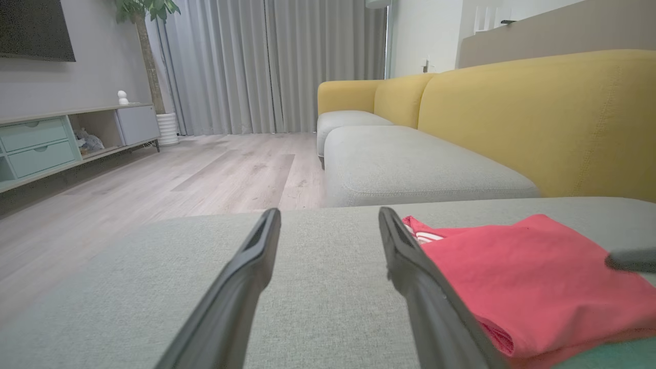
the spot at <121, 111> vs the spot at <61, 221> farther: the spot at <121, 111>
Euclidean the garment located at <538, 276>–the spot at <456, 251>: 7 cm
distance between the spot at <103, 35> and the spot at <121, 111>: 90 cm
